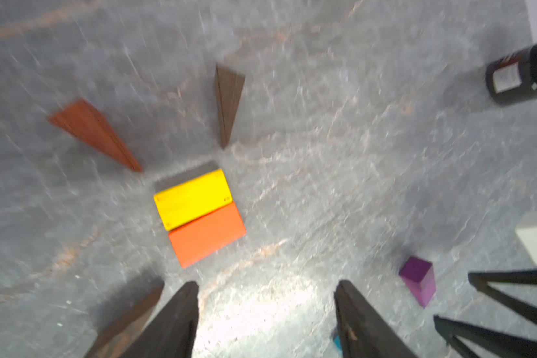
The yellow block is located 11.4 centimetres from the end effector's fingertips.
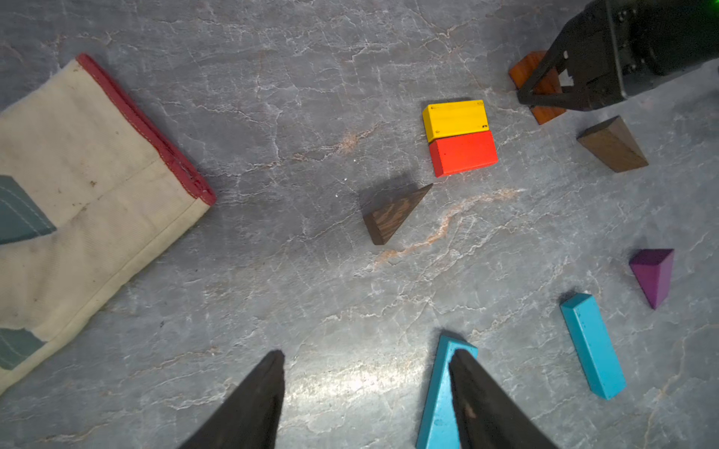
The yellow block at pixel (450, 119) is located 21.0 centimetres from the end effector's fingertips.
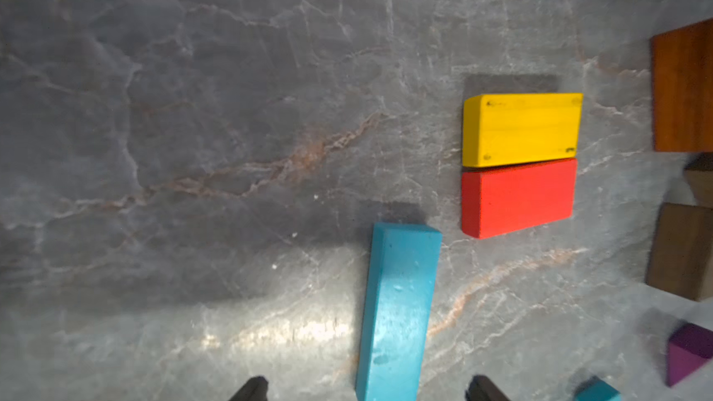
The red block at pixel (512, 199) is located 10.6 centimetres from the end effector's fingertips.
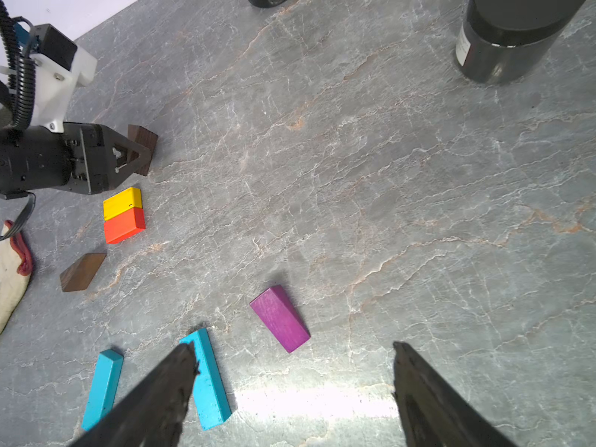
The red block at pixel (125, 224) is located 34.1 centimetres from the end effector's fingertips.
